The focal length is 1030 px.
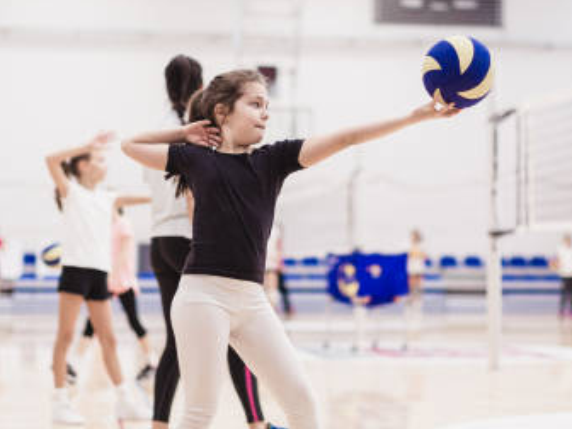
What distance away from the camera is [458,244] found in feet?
62.4

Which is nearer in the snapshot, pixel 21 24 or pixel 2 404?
pixel 2 404

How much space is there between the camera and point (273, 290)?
1630cm

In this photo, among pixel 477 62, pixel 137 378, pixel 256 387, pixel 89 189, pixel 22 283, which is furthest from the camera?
pixel 22 283

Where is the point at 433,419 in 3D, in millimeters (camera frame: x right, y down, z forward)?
(798, 1112, 5559)

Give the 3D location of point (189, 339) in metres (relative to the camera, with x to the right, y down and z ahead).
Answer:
(-0.27, 0.35, 2.85)

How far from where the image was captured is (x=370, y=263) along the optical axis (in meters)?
9.44

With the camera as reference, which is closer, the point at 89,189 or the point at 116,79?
the point at 89,189

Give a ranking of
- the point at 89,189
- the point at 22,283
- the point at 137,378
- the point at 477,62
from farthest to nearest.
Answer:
the point at 22,283 → the point at 137,378 → the point at 89,189 → the point at 477,62

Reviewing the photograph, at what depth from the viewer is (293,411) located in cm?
292

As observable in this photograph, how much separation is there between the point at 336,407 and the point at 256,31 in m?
13.1

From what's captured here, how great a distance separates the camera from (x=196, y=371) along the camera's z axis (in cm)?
286

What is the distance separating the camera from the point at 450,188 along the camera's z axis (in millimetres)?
19083

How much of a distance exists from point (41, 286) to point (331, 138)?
15.3m

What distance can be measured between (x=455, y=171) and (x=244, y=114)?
650 inches

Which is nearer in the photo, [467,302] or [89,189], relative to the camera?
[89,189]

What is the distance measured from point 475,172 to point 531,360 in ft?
33.6

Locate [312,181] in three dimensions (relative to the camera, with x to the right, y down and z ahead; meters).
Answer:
(0.48, -0.60, 18.53)

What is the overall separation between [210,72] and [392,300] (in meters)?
9.76

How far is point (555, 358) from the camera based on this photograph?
9428 millimetres

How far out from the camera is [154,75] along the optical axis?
1828cm

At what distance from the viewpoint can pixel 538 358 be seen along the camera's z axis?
30.8ft

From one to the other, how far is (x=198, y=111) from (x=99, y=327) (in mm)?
2632
